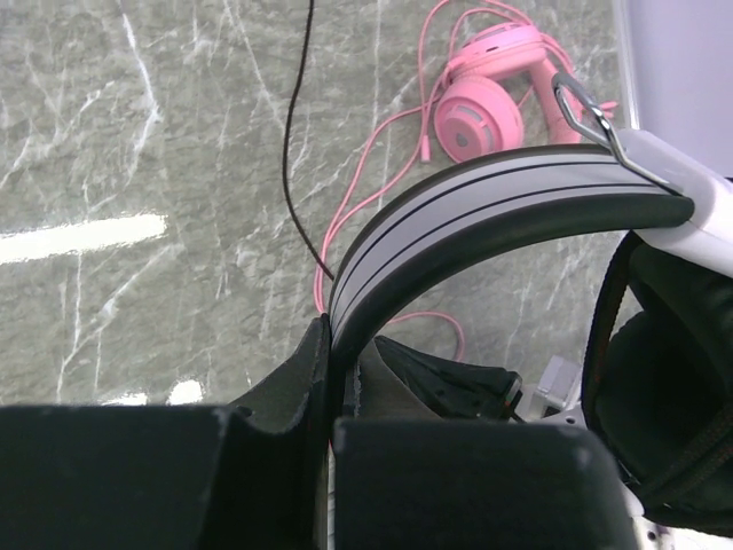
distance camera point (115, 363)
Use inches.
17.2 inches
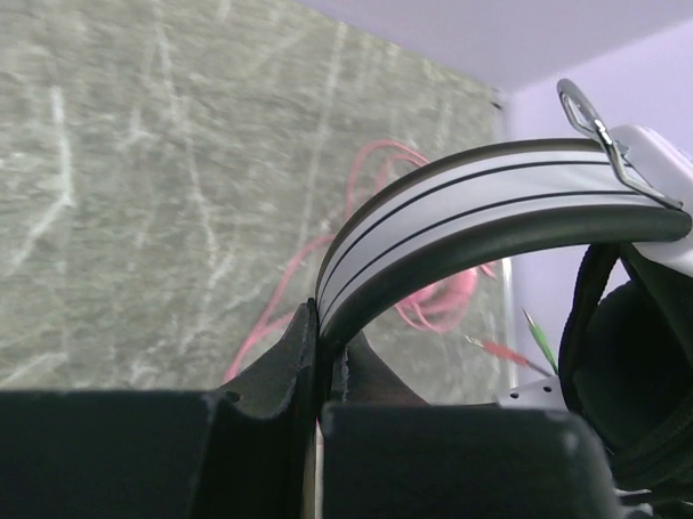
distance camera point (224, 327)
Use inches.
17.8 inches
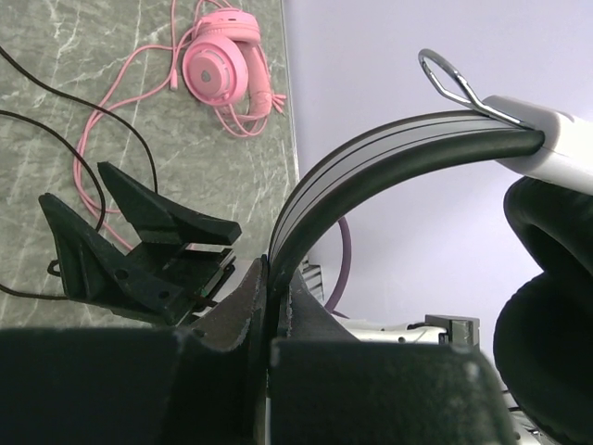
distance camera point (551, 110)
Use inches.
3.8 inches
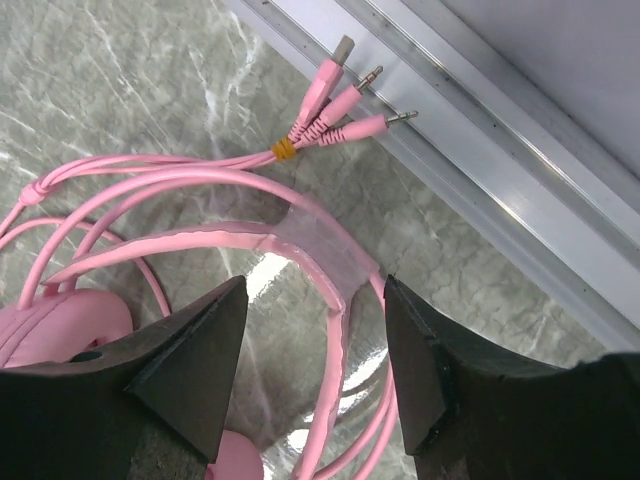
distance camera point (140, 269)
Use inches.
8.9 inches
